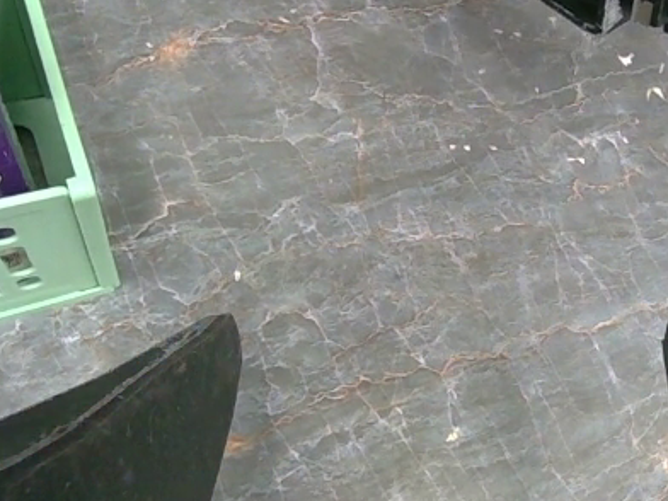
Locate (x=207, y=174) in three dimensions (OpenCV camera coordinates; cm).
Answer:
(-5.0, -3.1, 31.3)

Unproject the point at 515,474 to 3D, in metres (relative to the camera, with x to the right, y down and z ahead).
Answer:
(0.074, 0.091, 0.292)

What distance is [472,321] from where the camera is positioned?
312 millimetres

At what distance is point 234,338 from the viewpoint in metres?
0.153

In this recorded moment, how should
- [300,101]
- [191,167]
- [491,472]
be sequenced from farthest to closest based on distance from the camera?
[300,101] > [191,167] > [491,472]

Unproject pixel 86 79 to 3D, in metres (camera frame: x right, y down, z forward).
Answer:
(-0.098, -0.069, 0.317)

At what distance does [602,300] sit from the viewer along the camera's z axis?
32.7 centimetres

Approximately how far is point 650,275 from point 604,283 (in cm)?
2.7

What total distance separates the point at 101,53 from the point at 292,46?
0.260 feet

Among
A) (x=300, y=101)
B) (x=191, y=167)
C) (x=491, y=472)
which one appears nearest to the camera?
(x=491, y=472)

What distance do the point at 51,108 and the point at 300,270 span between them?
0.112 m

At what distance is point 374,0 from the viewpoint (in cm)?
35.9

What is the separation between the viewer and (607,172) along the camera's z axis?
0.352m

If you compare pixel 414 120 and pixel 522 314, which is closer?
pixel 522 314

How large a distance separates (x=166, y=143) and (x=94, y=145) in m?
0.026

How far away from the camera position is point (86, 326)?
28.4 centimetres

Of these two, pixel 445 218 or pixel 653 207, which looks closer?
pixel 445 218

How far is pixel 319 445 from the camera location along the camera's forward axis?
0.284 meters

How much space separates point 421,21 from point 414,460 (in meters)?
0.210

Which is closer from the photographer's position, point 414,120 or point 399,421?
point 399,421

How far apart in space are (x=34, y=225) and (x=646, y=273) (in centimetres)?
26.0

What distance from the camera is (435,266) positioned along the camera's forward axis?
0.318 m

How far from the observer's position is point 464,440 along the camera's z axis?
294mm
